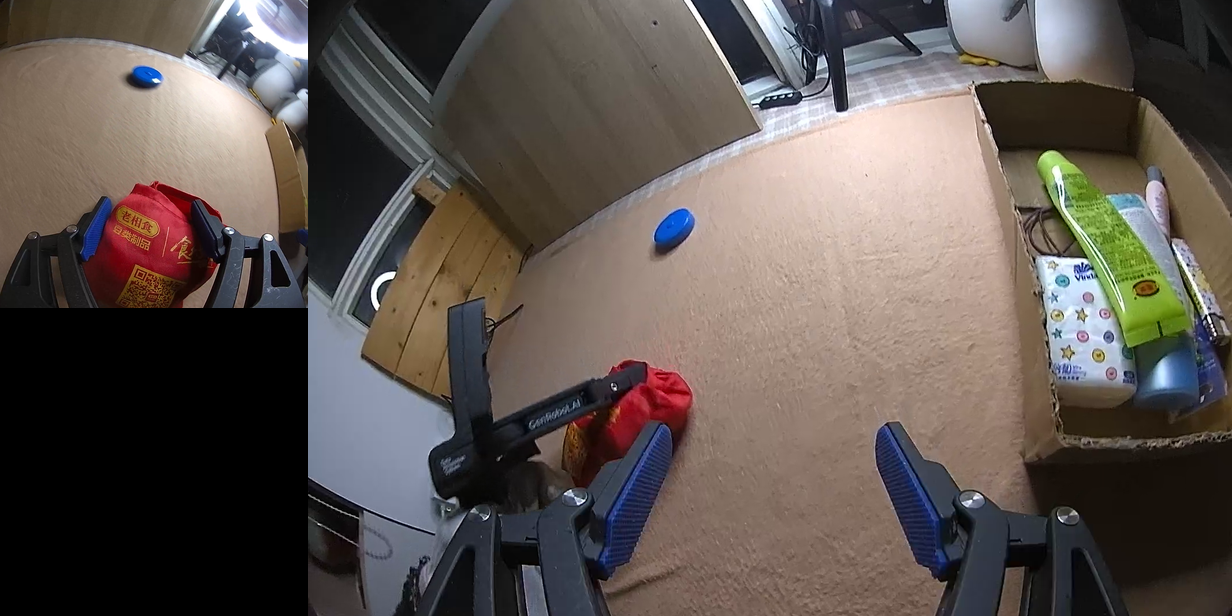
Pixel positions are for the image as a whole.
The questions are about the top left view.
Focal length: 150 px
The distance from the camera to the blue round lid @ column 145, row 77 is 192 mm.
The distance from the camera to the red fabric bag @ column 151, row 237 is 79 mm.
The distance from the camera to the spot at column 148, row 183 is 136 mm.
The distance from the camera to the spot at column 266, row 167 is 229 mm.
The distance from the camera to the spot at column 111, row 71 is 197 mm.
